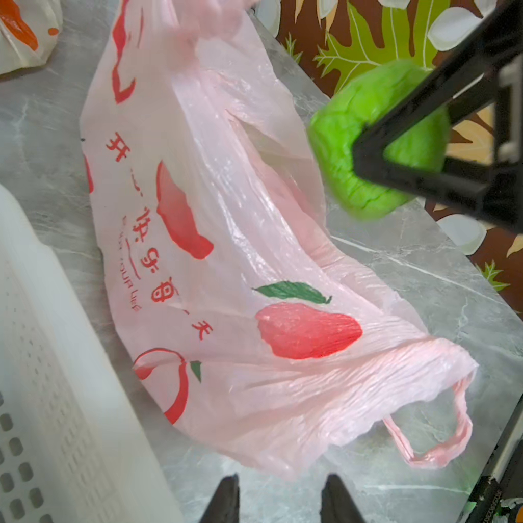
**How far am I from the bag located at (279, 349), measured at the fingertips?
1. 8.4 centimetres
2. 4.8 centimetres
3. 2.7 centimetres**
1

